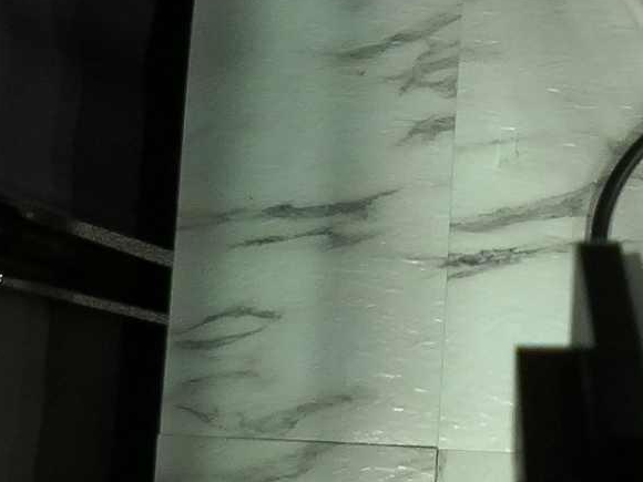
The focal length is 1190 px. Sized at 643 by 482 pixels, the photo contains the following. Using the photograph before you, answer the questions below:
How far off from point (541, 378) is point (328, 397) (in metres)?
0.515

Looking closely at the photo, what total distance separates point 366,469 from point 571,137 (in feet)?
0.663

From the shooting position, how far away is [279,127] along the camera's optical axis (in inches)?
26.74

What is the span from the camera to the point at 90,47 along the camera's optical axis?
2.667 ft

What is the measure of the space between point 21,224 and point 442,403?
27.6 centimetres

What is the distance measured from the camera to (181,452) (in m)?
0.662

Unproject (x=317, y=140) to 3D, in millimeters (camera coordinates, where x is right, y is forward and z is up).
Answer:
(-1, 671, 54)

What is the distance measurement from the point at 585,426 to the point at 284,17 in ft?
1.925

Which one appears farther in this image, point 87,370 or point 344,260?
point 87,370

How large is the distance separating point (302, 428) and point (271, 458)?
0.023m

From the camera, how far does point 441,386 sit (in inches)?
24.58

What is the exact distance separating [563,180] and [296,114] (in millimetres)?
152

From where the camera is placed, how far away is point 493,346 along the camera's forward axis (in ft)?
2.034

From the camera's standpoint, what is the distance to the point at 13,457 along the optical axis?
74.5 centimetres

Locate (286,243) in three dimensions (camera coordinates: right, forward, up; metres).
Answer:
(-0.017, 0.666, -0.002)

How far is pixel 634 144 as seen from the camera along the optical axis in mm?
613

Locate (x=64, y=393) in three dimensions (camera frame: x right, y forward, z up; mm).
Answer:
(-160, 799, -98)

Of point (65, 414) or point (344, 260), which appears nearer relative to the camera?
point (344, 260)

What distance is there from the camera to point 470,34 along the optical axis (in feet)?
2.149

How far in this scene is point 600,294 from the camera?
0.132 m
